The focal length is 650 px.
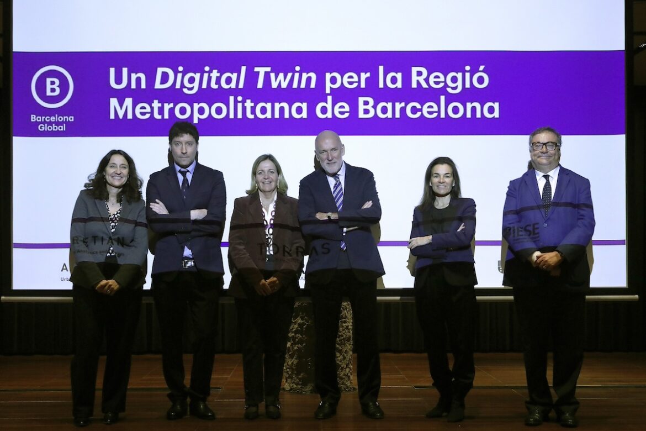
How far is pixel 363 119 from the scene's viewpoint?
4992 millimetres

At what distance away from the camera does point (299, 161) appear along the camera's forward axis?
16.3ft

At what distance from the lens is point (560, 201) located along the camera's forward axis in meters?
3.42

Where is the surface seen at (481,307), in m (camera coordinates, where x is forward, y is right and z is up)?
(5.55, 1.34, -0.78)

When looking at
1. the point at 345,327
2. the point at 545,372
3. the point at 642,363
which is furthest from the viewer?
the point at 642,363

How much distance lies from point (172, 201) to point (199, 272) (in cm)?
42

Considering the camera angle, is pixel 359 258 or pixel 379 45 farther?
pixel 379 45

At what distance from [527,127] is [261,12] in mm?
2228

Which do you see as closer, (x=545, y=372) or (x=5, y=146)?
(x=545, y=372)

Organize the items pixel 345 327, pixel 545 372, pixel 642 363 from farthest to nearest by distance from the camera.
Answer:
1. pixel 642 363
2. pixel 345 327
3. pixel 545 372

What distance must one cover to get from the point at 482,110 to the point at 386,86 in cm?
76

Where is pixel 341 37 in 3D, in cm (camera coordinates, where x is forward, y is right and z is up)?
(503, 14, 137)

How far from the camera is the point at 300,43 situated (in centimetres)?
503

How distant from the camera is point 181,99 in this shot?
498cm

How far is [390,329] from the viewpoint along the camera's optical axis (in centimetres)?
555

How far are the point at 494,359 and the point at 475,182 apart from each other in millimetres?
1574

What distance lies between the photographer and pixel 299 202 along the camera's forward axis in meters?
3.59

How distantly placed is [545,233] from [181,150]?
2002 millimetres

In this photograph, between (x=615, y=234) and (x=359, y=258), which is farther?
(x=615, y=234)

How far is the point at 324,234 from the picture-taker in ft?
11.5

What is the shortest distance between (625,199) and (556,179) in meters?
1.90

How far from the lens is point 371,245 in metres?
3.56

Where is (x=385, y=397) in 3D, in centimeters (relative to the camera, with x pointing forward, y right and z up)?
(411, 39, -114)
